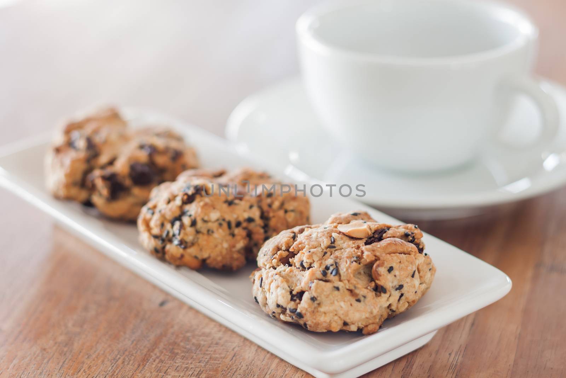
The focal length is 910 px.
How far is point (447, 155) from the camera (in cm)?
38.4
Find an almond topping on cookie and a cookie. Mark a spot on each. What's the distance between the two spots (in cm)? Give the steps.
Almond topping on cookie: at (355, 229), depth ≈ 28.7 cm
Cookie: at (342, 272), depth ≈ 27.5 cm
Difference across the image ≈ 1.4 cm
Depth difference = 28.7 - 27.5 = 1.2 cm
Distance = sqrt(difference across the image^2 + depth difference^2) = sqrt(1.4^2 + 1.2^2) = 1.8 cm
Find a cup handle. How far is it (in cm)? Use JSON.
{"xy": [543, 108], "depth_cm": 36.8}
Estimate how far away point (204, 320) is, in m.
0.307
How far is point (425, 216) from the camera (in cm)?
36.2
